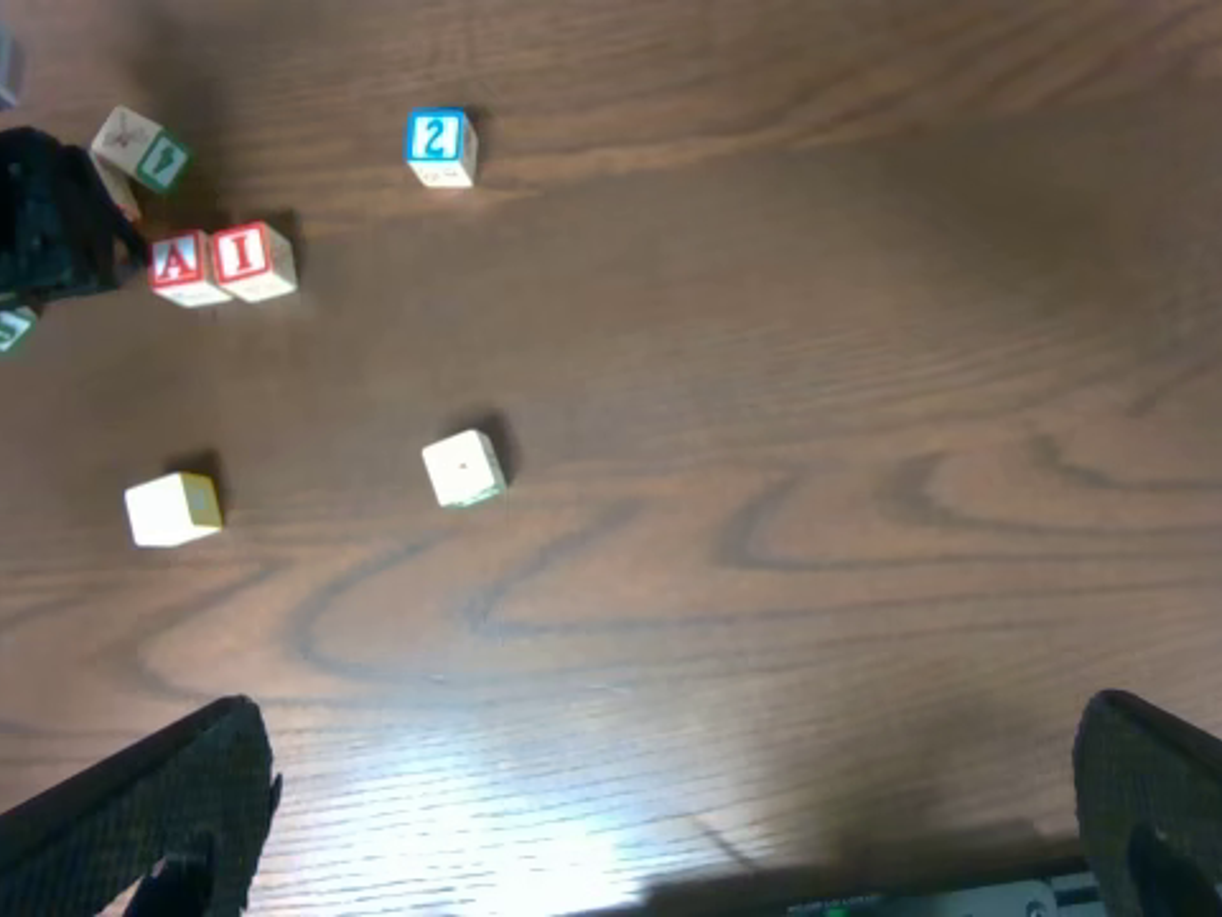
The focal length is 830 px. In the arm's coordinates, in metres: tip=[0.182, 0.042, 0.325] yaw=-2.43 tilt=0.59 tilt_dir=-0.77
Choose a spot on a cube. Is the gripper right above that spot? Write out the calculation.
Cube: at (459, 459)
Going straight down, the gripper lands at: (701, 626)
Gap right in the image ≈ -0.121 m
Gap up in the image ≈ 0.083 m
Image right, in the arm's axes = (cos(yaw), sin(yaw)) = (cos(-2.43), sin(-2.43)) = (-0.757, -0.653)
Image up, in the arm's axes = (-sin(yaw), cos(yaw)) = (0.653, -0.757)
Move = gap right * image right + gap up * image up = -0.121 * (-0.757, -0.653) + 0.083 * (0.653, -0.757) = (0.146, 0.016) m
Target = tip + move = (0.182, 0.042) + (0.146, 0.016) = (0.328, 0.058) m
Distance to move = sqrt(0.146^2 + 0.016^2) = 0.147 m
Lined up (within 0.02 m)? 0.147 >= 0.02, so no
